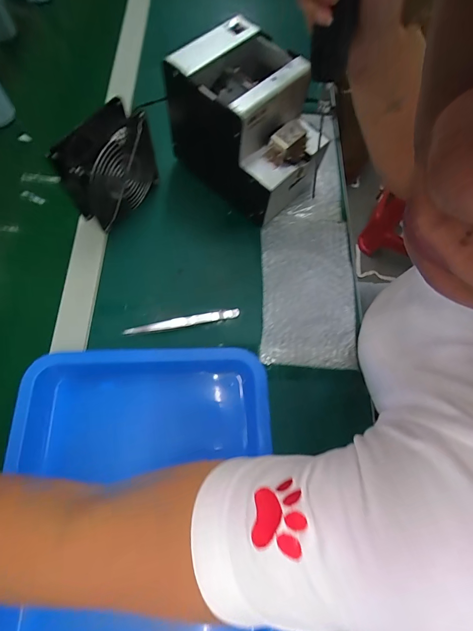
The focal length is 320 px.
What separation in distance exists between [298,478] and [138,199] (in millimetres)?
416

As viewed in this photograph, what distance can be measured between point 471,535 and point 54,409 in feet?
1.235

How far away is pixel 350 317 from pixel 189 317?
211mm

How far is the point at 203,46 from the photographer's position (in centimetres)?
39.9

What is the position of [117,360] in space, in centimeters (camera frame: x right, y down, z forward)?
(-13.2, 4.9, 35.9)

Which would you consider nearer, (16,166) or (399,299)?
(399,299)

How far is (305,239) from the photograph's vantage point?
46.7 centimetres

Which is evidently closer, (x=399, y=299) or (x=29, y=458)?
(x=29, y=458)

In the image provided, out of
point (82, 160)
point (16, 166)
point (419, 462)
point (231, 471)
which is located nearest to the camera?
point (419, 462)

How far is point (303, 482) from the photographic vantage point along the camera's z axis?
0.534 ft

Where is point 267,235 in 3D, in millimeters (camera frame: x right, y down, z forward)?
(45, -114, 462)

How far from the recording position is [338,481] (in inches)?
5.97

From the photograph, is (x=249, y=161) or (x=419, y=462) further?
(x=249, y=161)

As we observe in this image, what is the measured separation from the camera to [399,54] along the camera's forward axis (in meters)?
0.319

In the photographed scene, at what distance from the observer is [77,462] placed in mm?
371

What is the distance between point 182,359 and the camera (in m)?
0.366

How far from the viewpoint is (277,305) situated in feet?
1.393

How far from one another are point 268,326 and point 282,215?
0.578 ft

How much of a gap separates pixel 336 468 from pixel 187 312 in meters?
0.291

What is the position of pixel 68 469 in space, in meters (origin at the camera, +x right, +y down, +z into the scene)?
(-0.190, 0.174, 0.367)

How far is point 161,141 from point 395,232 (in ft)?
3.501

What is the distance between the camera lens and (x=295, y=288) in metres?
0.437

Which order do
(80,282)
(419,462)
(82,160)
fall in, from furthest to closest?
(80,282) → (82,160) → (419,462)
